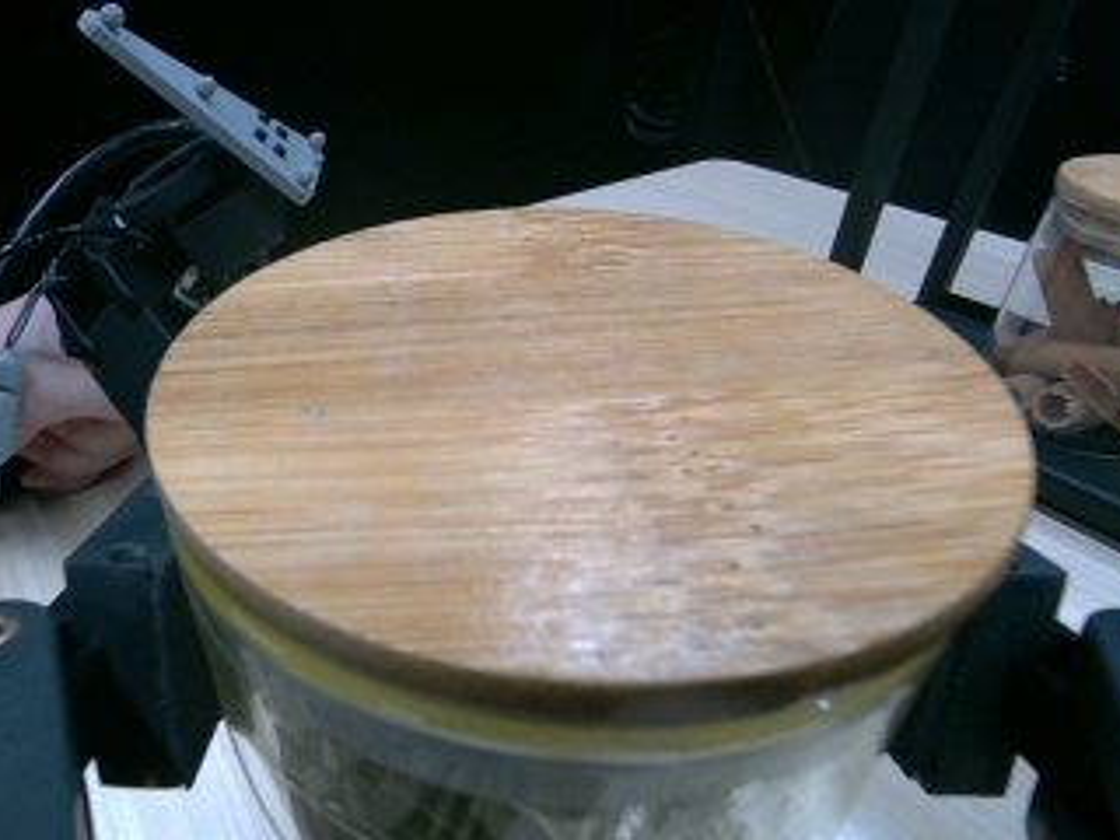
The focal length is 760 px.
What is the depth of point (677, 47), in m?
1.557
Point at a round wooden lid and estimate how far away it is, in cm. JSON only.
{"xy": [575, 453], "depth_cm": 6.3}
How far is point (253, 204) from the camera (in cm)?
22.8
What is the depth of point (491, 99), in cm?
139.4
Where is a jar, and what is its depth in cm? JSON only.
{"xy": [1097, 316], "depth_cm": 25.1}
